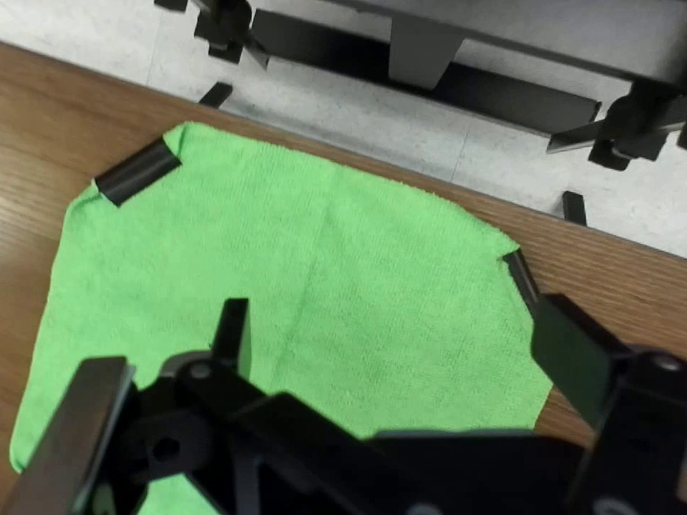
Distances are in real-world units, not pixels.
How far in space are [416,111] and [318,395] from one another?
29.42 inches

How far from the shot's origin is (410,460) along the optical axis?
8.5cm

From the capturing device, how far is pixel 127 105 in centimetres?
29.8

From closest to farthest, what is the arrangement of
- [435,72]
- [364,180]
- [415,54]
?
[364,180]
[415,54]
[435,72]

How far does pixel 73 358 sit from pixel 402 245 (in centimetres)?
21.6

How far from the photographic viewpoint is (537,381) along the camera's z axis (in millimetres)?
297

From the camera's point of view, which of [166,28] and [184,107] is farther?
[166,28]

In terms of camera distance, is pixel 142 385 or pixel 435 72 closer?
pixel 142 385

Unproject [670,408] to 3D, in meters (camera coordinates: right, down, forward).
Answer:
(0.058, 0.027, 0.098)

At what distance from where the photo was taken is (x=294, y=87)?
0.979 m

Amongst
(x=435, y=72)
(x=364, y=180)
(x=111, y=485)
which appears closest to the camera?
(x=111, y=485)

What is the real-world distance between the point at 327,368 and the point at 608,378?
0.196 meters

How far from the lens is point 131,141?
0.987 feet

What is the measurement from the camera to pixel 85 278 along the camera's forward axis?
1.022 ft

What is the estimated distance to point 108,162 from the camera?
303mm

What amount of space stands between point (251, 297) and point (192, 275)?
0.124ft

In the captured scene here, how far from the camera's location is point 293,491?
0.271ft

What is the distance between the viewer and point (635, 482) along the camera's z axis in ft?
0.251

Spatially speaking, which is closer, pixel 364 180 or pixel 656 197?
pixel 364 180

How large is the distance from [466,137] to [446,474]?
3.026 ft

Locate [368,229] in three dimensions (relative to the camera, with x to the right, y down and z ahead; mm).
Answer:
(14, -16, 294)

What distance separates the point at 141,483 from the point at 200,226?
0.684 feet

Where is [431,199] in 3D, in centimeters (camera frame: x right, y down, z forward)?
(4.7, -3.1, 28.9)
